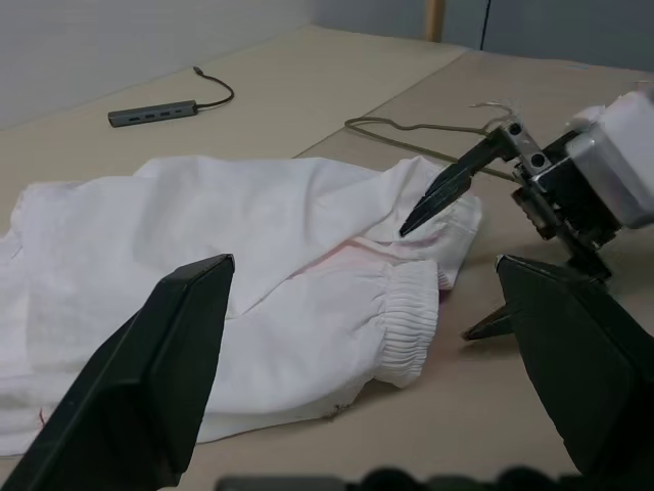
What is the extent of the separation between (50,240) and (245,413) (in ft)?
0.656

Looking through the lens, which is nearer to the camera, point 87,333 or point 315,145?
point 87,333

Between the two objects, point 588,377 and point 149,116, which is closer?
point 588,377

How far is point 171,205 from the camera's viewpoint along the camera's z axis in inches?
13.13

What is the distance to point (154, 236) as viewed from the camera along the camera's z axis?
0.315m

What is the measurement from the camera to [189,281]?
0.077m

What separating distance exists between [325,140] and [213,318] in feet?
1.445

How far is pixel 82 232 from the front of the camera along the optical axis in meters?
0.299

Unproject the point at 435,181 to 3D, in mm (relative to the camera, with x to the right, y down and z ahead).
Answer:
(70, -42, 260)

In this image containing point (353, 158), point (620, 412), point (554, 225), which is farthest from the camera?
point (353, 158)

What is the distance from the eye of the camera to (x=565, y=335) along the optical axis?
76 mm

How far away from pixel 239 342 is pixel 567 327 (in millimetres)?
209

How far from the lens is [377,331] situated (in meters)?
0.227

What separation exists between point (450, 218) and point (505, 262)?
0.741 ft

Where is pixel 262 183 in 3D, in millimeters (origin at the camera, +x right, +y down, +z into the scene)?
(-58, -57, 366)

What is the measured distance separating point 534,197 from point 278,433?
191mm

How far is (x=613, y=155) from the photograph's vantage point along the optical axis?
18.3cm

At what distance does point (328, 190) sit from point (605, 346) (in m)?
0.300

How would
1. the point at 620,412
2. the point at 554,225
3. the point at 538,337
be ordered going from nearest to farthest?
the point at 620,412, the point at 538,337, the point at 554,225

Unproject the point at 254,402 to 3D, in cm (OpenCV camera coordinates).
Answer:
(-4.0, 8.7, 22.3)

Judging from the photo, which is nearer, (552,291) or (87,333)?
(552,291)

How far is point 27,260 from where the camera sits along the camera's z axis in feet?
0.953

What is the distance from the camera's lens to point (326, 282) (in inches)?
10.85
